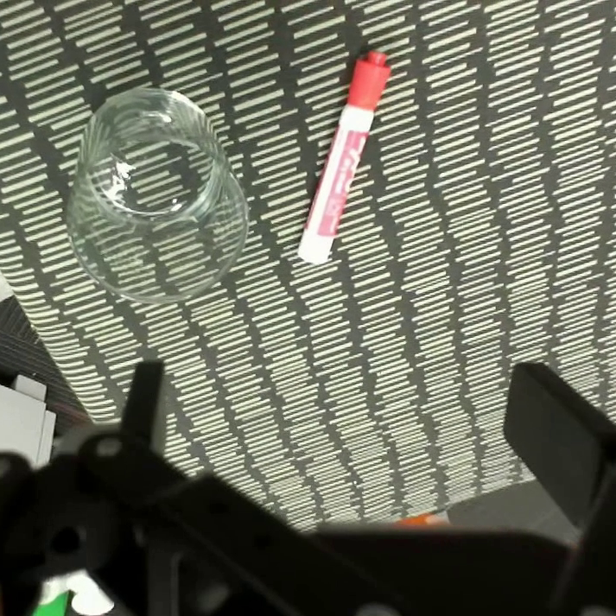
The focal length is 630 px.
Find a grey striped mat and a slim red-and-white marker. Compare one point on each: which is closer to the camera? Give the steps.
Grey striped mat: at (392, 311), depth ≈ 43.2 cm
Slim red-and-white marker: at (345, 160), depth ≈ 35.0 cm
Compare the depths: 35.0 < 43.2
Closer: slim red-and-white marker
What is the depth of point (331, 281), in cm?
41.2
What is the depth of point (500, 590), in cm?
8.4
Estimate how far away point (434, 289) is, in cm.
42.6
